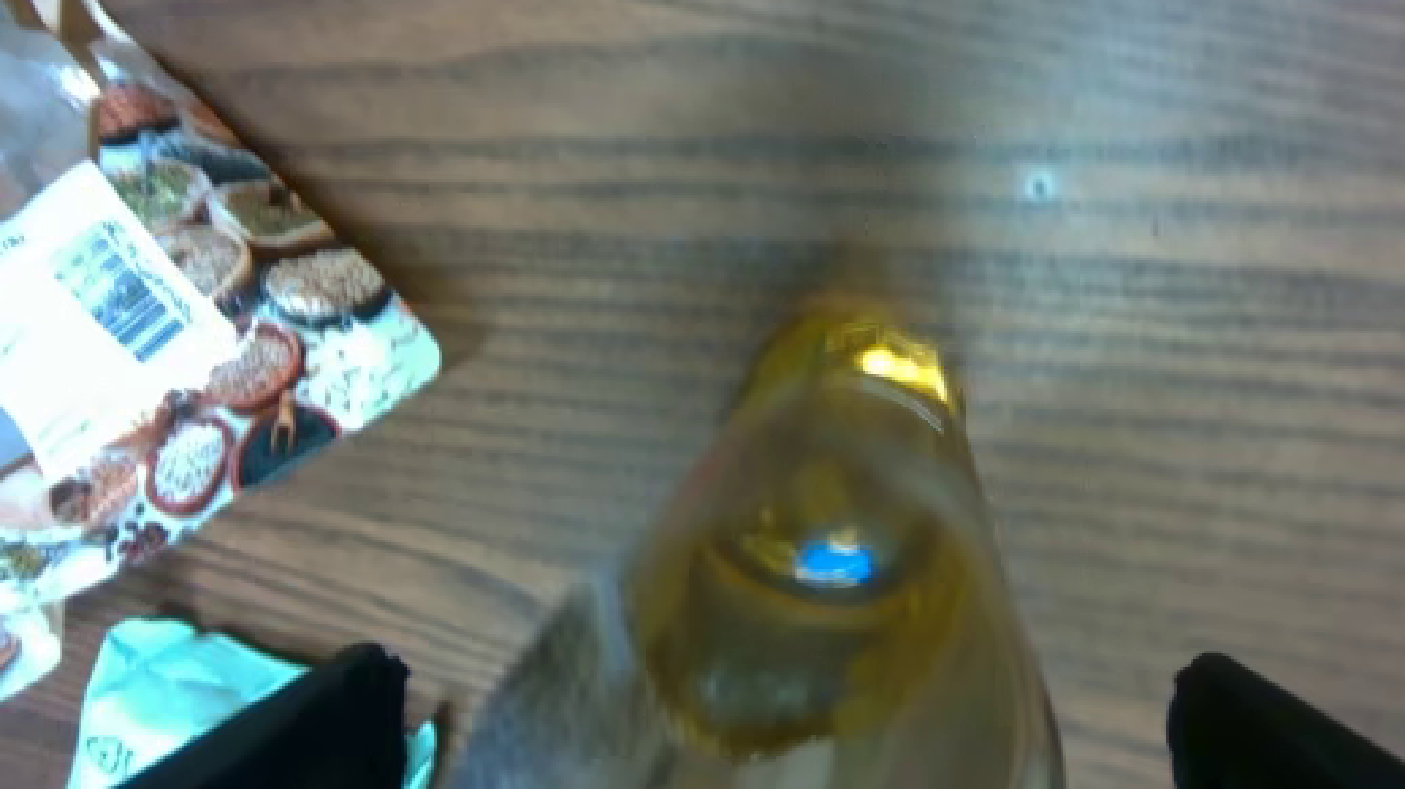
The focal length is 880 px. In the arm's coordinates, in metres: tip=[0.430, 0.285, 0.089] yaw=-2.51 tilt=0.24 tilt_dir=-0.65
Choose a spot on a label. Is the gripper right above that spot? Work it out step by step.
Label: pixel (88, 332)
Spot straight below the gripper: (844, 454)
Error right in the image: about -0.135 m
Error up in the image: about 0.029 m
Image right, in the arm's axes = (cos(yaw), sin(yaw)) = (cos(-2.51), sin(-2.51)) = (-0.807, -0.590)
Image up, in the arm's axes = (-sin(yaw), cos(yaw)) = (0.590, -0.807)
Move = error right * image right + error up * image up = -0.135 * (-0.807, -0.590) + 0.029 * (0.590, -0.807) = (0.126, 0.056) m
New position = tip + move = (0.430, 0.285) + (0.126, 0.056) = (0.556, 0.341) m
Distance to move = sqrt(0.126^2 + 0.056^2) = 0.138 m
Lined up (within 0.02 m)? 0.138 >= 0.02, so no
